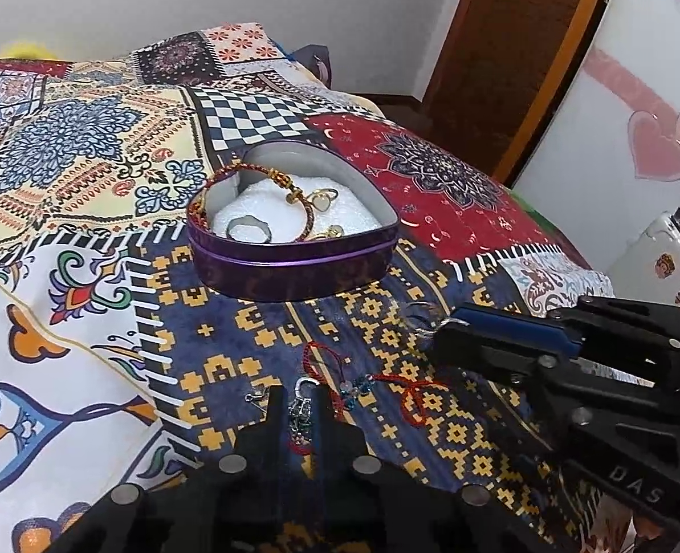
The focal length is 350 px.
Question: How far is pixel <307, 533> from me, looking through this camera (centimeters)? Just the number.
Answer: 9.3

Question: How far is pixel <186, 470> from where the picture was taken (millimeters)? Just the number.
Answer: 89

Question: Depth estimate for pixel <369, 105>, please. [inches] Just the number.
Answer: 20.3

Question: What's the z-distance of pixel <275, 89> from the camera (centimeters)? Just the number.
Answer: 48.3

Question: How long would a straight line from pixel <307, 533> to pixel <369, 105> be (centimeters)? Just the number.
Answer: 55.9

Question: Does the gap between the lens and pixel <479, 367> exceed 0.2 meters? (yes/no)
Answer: no

